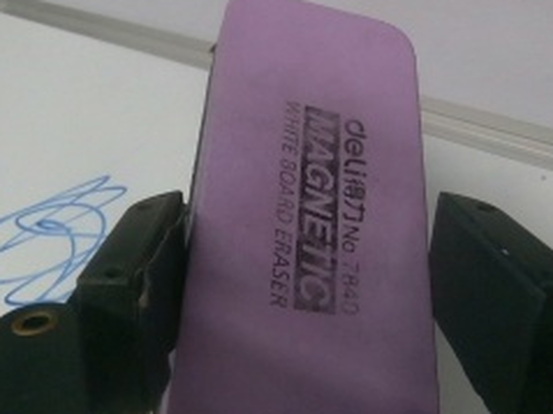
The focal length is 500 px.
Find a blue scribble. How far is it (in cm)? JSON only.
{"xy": [59, 225], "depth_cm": 22.6}
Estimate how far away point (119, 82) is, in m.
0.27
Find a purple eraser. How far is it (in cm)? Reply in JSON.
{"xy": [301, 403], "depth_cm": 7.9}
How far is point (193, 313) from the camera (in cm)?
8.3
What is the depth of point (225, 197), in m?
0.09
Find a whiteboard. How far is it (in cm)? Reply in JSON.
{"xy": [40, 116], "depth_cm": 27.0}
